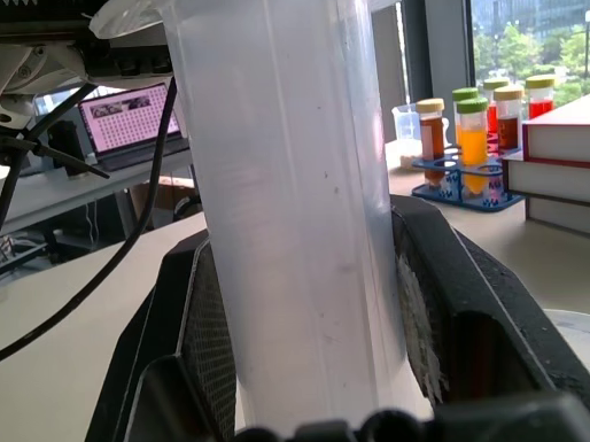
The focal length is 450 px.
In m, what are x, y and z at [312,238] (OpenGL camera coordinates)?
(0.003, -0.003, -0.075)

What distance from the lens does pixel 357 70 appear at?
7.3cm

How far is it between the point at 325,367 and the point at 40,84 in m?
0.21

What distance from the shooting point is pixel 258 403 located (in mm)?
88

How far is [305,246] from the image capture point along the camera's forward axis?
0.08 m

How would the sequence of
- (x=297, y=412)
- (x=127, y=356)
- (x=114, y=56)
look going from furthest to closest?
(x=114, y=56) > (x=297, y=412) > (x=127, y=356)

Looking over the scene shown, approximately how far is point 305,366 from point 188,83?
0.176 ft

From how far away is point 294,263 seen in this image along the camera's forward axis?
0.251 feet

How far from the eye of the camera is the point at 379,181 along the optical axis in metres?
0.08

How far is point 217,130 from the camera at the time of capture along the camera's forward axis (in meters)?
0.07

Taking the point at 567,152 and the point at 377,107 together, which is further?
the point at 567,152

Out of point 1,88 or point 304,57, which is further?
point 1,88

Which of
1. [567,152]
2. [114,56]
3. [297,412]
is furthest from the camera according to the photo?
[567,152]

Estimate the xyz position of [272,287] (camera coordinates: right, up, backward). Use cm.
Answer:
(-0.4, -1.1, -7.8)

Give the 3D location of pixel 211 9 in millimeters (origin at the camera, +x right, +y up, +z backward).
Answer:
(-13, 32, -68)

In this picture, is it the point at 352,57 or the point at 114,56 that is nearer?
the point at 352,57

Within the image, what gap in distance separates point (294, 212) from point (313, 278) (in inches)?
0.46

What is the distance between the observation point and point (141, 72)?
5.92 inches

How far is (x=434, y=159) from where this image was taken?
0.57 meters

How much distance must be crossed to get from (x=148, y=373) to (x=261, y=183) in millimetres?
33

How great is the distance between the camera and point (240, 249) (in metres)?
0.08

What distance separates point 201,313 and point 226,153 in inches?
1.09
